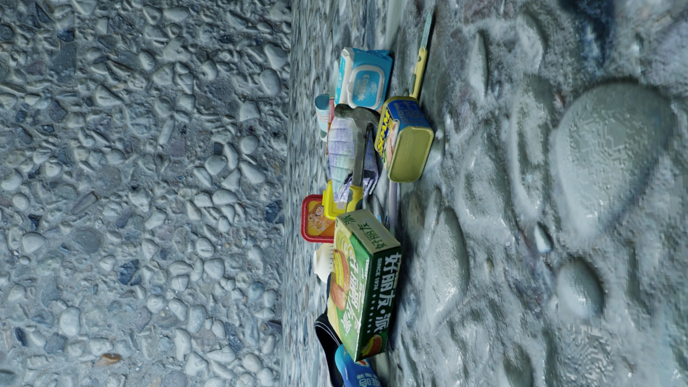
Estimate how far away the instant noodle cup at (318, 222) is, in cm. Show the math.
Opposite edges: (317, 194), (317, 242)
Physical span parallel to the image plane ~ 12.0 cm
Span in pixels = 242 - 194 = 48 px
Focal length ~ 490 px
Distance = focal length * physical span / span in pixels = 490 * 12.0 / 48 = 122.5 cm
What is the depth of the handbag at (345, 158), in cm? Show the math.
Opposite edges: (334, 117), (347, 201)
Physical span parallel to the image plane ~ 17.5 cm
Span in pixels = sqrt((347 - 334)**2 + (201 - 117)**2) = 85 px
Distance = focal length * physical span / span in pixels = 490 * 17.5 / 85 = 100.9 cm
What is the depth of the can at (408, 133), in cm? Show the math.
Opposite edges: (414, 97), (394, 182)
Physical span parallel to the image plane ~ 12.7 cm
Span in pixels = sqrt((414 - 394)**2 + (182 - 97)**2) = 87 px
Distance = focal length * physical span / span in pixels = 490 * 12.7 / 87 = 71.5 cm
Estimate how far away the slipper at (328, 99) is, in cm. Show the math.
Opposite edges: (337, 60), (326, 141)
Physical span parallel to the image plane ~ 22.2 cm
Span in pixels = sqrt((337 - 326)**2 + (141 - 60)**2) = 82 px
Distance = focal length * physical span / span in pixels = 490 * 22.2 / 82 = 132.7 cm
